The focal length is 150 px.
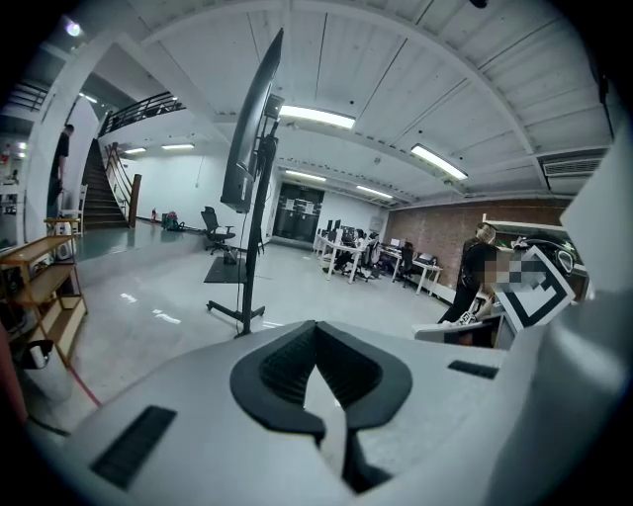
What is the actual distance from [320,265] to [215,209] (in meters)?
3.291

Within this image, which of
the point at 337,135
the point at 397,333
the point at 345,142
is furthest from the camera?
the point at 345,142

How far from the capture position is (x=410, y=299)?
9.323ft

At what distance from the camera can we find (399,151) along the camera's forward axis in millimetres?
2450

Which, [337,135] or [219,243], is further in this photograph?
[219,243]

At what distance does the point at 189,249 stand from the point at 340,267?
353.9cm

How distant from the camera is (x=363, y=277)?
3.810 m

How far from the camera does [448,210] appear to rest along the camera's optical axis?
131.73 inches

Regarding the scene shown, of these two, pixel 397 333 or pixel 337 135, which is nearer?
pixel 397 333

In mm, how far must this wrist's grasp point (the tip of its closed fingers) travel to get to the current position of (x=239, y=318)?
1369

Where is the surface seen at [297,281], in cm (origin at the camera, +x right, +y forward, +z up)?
(-31.7, 271.1, -55.3)

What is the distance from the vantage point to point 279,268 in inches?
125.96

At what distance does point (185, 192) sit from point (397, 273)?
23.019 feet

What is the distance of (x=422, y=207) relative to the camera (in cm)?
439.6

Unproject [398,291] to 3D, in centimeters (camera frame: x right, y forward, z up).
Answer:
(202.6, 329.1, -96.8)

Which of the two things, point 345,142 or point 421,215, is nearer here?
point 345,142

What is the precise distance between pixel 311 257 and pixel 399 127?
4.245 metres

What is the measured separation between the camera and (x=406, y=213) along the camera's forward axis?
5.148 m

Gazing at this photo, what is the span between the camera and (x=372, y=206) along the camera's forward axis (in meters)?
5.530

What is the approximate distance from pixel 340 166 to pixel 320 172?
682mm

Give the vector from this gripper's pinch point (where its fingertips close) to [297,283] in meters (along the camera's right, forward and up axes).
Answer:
(-0.312, 2.485, -0.512)

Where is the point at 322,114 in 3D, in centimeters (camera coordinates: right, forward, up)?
(10.9, 152.6, 177.0)

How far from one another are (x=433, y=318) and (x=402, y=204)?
458.2 centimetres

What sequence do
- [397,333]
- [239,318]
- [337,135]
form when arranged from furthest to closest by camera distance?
[337,135] → [397,333] → [239,318]

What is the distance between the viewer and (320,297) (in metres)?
2.222

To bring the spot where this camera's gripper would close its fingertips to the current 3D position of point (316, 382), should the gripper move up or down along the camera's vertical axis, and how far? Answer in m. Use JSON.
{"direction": "down", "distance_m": 0.850}

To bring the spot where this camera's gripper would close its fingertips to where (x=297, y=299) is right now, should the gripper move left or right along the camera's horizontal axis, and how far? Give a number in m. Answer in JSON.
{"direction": "left", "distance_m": 0.245}
